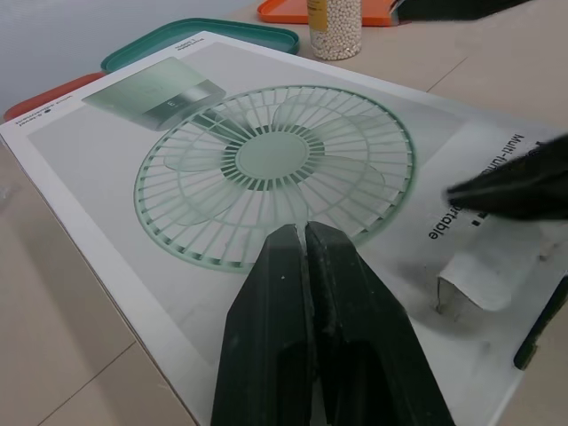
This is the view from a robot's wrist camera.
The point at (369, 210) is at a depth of 115 mm.
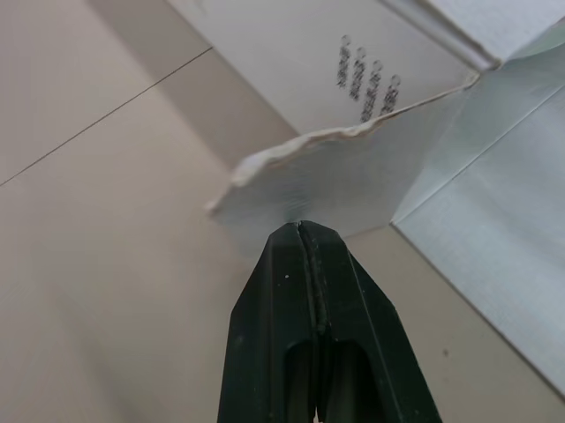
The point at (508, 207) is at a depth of 145 mm.
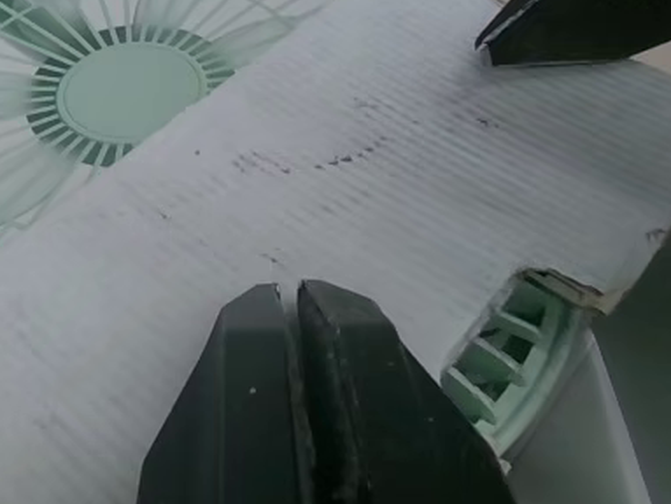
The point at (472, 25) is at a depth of 153 mm.
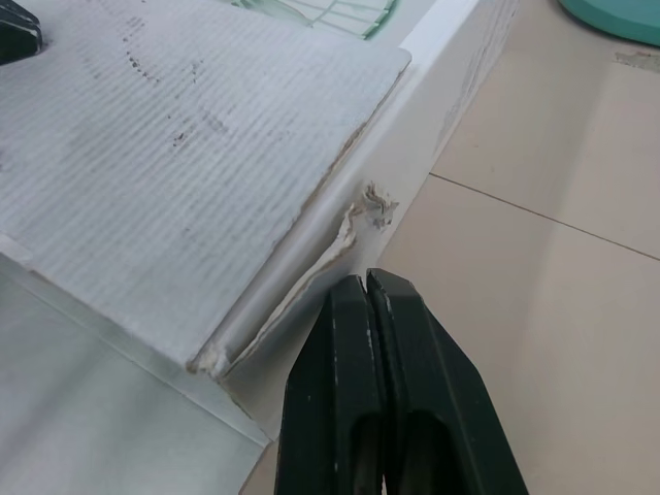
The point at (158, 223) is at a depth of 75 mm.
